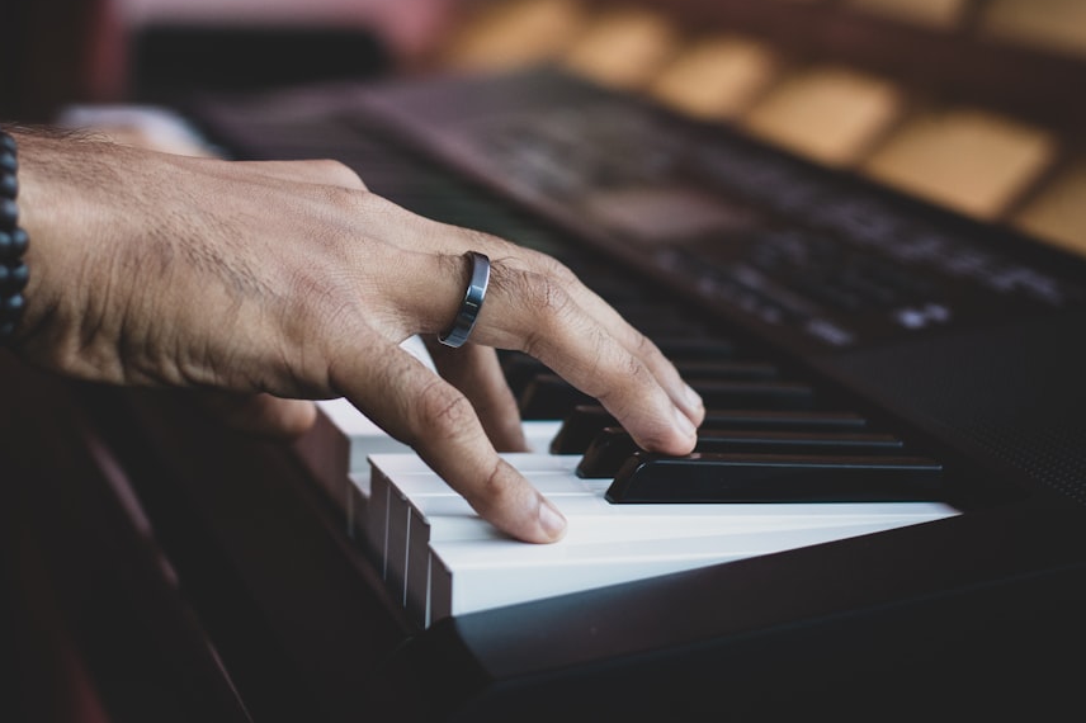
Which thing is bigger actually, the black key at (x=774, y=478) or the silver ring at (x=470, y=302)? black key
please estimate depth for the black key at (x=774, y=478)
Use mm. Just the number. 399
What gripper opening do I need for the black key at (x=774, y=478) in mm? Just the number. 10
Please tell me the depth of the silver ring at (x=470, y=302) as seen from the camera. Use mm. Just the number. 396
